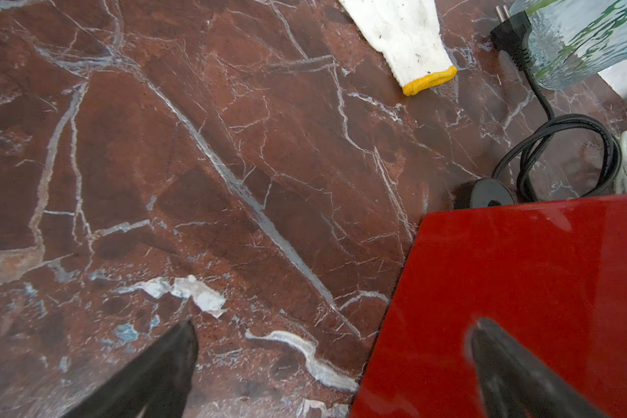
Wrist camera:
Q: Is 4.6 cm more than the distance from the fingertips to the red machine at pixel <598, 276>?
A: No.
